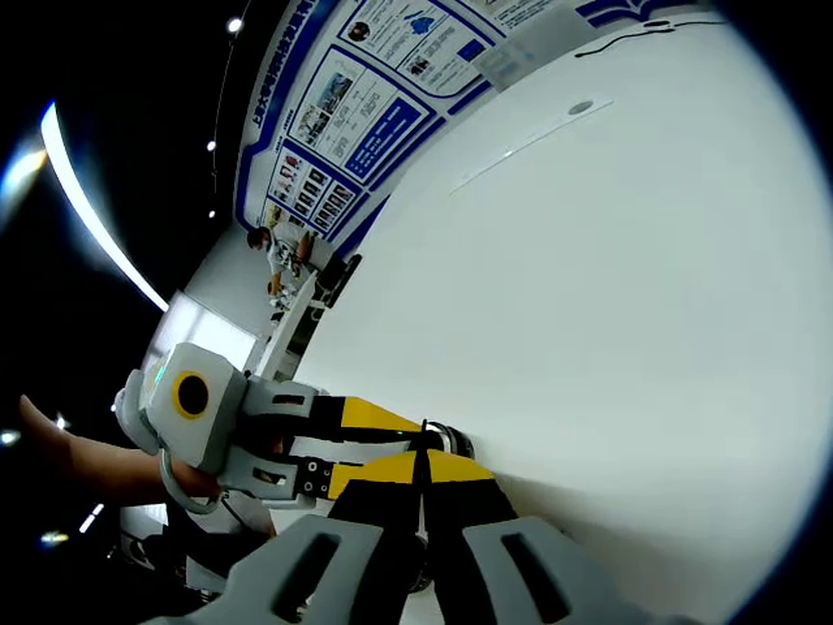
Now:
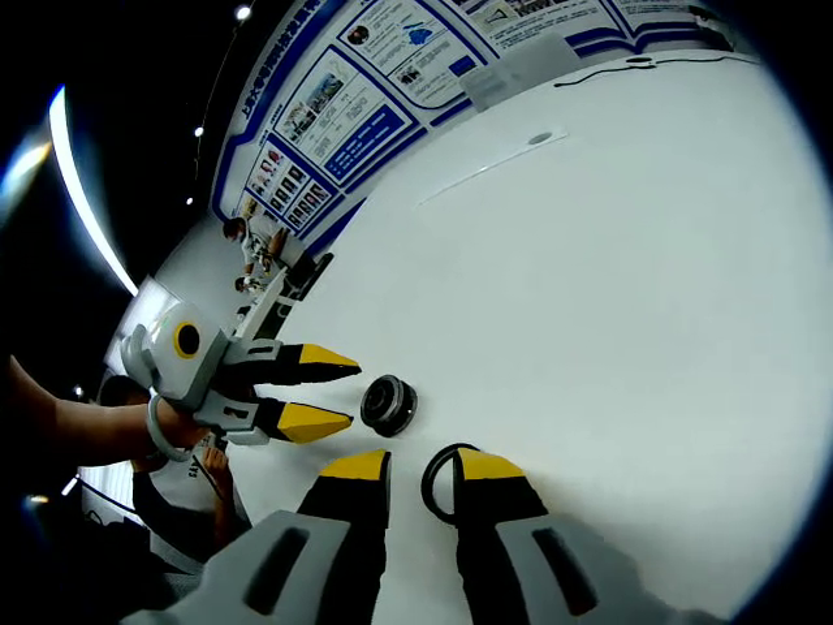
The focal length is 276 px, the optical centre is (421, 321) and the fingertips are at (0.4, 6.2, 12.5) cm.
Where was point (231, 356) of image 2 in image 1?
[251, 403]
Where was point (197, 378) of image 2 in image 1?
[210, 441]
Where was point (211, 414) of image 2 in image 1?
[238, 478]
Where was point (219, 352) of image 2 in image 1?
[235, 400]
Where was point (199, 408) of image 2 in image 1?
[221, 470]
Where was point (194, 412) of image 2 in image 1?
[216, 476]
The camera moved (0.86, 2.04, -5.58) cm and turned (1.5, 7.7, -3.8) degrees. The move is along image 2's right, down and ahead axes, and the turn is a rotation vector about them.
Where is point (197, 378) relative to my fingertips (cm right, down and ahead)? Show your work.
Match in image 1: (210, 441)
Lens distortion: too large to triangulate
Depth by eye ≈ 15.0 cm
Right of the camera ≈ -16.5 cm
Down from the camera ≈ 4.2 cm
Offset = (right, down, depth) - fingertips = (-16.5, 4.2, 15.0) - (0.4, 6.2, 12.5) = (-16.9, -2.0, 2.5) cm
Would the fingertips close on that exact spot? no
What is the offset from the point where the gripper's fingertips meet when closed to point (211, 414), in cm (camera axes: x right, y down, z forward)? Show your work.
Match in image 1: (238, 478)
Lens distortion: too large to triangulate
Depth by eye ≈ 15.5 cm
Right of the camera ≈ -15.9 cm
Down from the camera ≈ 7.1 cm
Offset = (right, down, depth) - fingertips = (-15.9, 7.1, 15.5) - (0.4, 6.2, 12.5) = (-16.3, 0.9, 3.0) cm
Would the fingertips close on that exact spot? no
